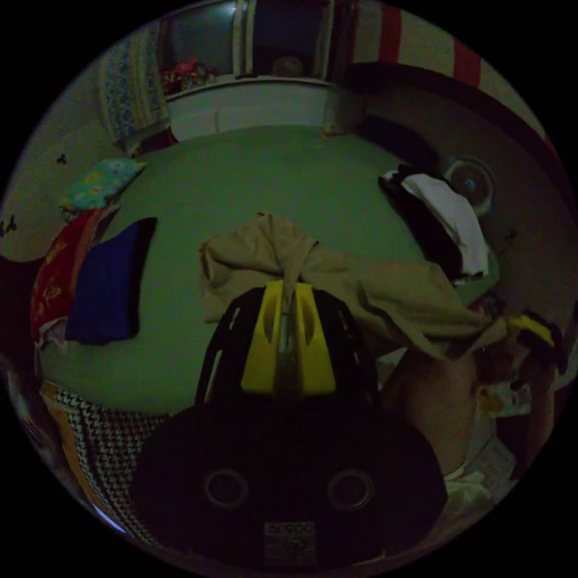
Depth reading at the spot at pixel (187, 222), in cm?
About 45.9 cm from the camera.
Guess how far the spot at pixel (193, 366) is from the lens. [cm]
It's roughly 31.1 cm from the lens.
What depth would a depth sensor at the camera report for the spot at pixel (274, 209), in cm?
Around 49.0 cm.
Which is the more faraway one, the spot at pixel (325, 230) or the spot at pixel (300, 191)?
My answer is the spot at pixel (300, 191).
